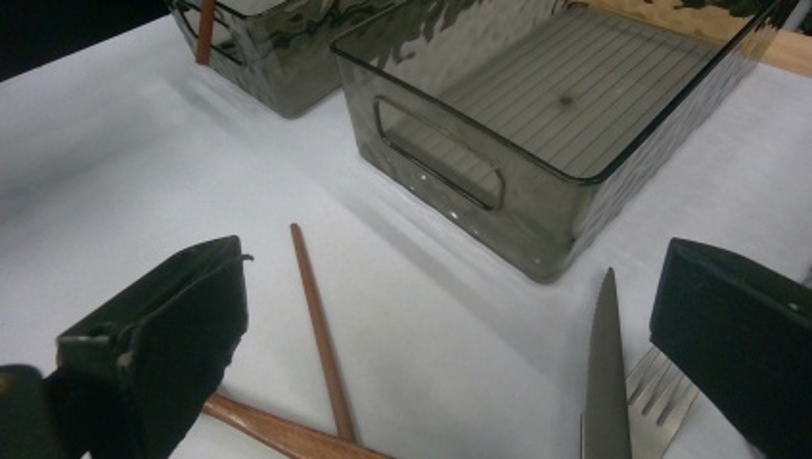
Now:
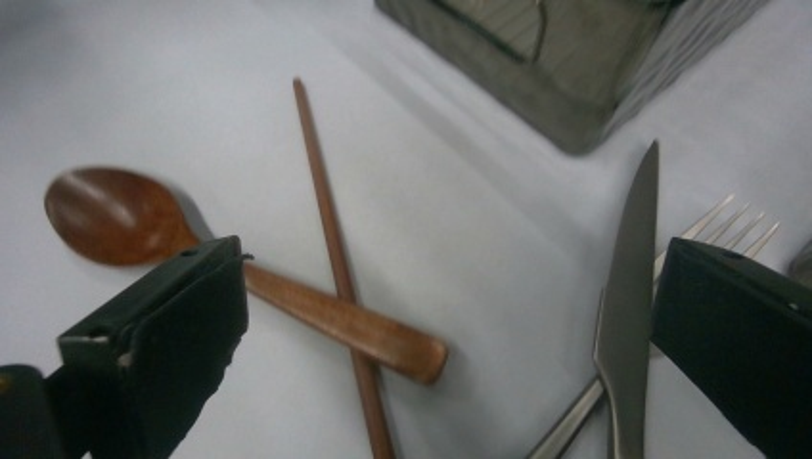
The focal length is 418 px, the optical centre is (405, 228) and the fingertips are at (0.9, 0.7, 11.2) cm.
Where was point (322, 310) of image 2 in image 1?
[324, 453]
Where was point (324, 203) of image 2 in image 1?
[322, 342]
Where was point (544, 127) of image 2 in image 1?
[515, 259]
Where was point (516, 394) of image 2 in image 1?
out of view
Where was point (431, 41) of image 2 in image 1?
[410, 186]
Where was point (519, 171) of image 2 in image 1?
[497, 299]
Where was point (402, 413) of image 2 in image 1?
out of view
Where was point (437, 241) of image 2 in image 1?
[428, 372]
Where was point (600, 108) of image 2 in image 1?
[560, 244]
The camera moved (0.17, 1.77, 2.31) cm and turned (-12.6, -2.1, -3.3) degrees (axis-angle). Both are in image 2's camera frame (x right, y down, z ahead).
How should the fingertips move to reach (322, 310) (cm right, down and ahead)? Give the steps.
Same point in image 1: (324, 453)
Lens distortion: small
Without the rotation = (324, 453) rotated by (12.6, 2.1, 3.3) degrees = (337, 340)
Shift in y = 340 - 310 = 30 px
Pixels from centre = 340 - 228 = 112 px
Depth = (focal length · move down - pixels from centre · move ahead) / shift = (418 · 1.77 - 112 · 2.31) / 30 = (739.86 - 258.72) / 30 = 481.14 / 30 = 16.0 cm
Right of the camera = (x - centre x) · depth / focal length = (322 - 405) · 16.0 / 418 = -3.2 cm
Down from the camera = (y - centre y) · depth / focal length = (310 - 228) · 16.0 / 418 = 3.1 cm
Offset = (right, down, depth) - fingertips = (-3.2, 3.1, 16.0) - (0.9, 0.7, 11.2) = (-4.1, 2.4, 4.8) cm
Is that point where the fingertips would close? no
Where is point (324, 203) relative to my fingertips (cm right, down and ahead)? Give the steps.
Same point in image 1: (322, 342)
Lens distortion: small
Without the rotation = (322, 342) rotated by (12.6, 2.1, 3.3) degrees = (337, 243)
Shift in y = 243 - 203 = 40 px
Pixels from centre = 243 - 228 = 15 px
Depth = (focal length · move down - pixels from centre · move ahead) / shift = (418 · 1.77 - 15 · 2.31) / 40 = (739.86 - 34.65) / 40 = 705.21 / 40 = 17.6 cm
Right of the camera = (x - centre x) · depth / focal length = (324 - 405) · 17.6 / 418 = -3.4 cm
Down from the camera = (y - centre y) · depth / focal length = (203 - 228) · 17.6 / 418 = -1.1 cm
Offset = (right, down, depth) - fingertips = (-3.4, -1.1, 17.6) - (0.9, 0.7, 11.2) = (-4.3, -1.8, 6.4) cm
Is that point where the fingertips would close? no
